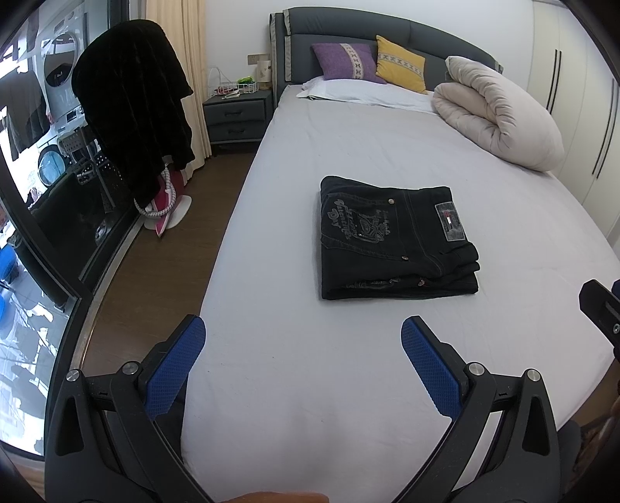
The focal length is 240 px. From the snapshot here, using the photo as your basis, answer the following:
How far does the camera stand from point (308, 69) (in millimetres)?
1380

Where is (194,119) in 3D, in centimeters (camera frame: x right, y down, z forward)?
(-77.4, -95.6, 141.1)

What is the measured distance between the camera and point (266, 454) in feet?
0.668

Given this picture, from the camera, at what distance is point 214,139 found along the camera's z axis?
63.21 inches

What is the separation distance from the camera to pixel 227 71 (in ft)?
4.755

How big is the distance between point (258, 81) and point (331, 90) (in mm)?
736

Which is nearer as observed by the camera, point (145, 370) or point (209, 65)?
point (145, 370)

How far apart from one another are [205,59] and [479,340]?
2228 mm

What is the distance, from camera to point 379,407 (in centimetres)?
24.5

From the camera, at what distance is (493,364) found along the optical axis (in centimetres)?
25.3

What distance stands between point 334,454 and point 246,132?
1.847 metres

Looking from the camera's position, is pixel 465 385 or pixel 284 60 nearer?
pixel 465 385

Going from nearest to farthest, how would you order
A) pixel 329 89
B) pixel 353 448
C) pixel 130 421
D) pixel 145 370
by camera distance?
pixel 130 421 → pixel 145 370 → pixel 353 448 → pixel 329 89

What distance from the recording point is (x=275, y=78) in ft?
4.750

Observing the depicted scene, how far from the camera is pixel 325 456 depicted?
20.3 cm

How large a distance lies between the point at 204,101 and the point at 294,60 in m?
0.747

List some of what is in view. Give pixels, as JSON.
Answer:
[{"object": "pants", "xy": [395, 240]}, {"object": "bed", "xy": [349, 163]}]

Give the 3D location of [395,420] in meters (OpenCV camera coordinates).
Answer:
(0.119, 0.214, 0.231)
